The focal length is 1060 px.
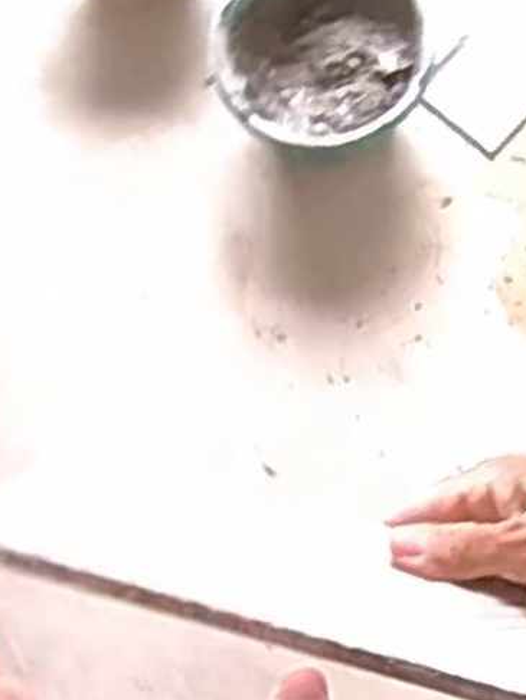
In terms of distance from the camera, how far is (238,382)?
4.534 feet

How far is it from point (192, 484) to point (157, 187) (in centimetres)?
41.3

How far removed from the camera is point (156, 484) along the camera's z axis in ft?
4.409

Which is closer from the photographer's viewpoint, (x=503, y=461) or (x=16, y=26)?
(x=503, y=461)

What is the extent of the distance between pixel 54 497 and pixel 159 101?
554 millimetres

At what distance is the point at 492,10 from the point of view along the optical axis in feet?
4.695

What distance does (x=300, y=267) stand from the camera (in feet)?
4.648

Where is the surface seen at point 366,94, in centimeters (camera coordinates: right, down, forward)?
(13.2, -32.2, 134.2)

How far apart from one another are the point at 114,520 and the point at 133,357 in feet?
0.714

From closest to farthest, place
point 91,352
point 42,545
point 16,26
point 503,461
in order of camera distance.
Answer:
point 503,461 → point 42,545 → point 91,352 → point 16,26

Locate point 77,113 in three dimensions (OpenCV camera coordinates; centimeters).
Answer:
(-25.0, -32.3, 150.0)

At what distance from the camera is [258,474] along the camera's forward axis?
1.348 meters

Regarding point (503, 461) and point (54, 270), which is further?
point (54, 270)

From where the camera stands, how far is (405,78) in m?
1.321

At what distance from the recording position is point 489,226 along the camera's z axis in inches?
54.74

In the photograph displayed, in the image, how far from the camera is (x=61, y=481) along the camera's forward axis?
1344 millimetres

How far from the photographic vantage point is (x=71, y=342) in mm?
1427

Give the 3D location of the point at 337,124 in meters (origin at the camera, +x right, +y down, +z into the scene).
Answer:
(0.096, -0.284, 1.343)

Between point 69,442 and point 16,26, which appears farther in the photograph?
point 16,26

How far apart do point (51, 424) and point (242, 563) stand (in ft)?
0.999

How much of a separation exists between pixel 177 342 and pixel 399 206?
1.125 ft

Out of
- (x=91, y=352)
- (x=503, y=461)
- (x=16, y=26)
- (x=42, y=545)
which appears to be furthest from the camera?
(x=16, y=26)

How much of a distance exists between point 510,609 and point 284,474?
0.962 metres
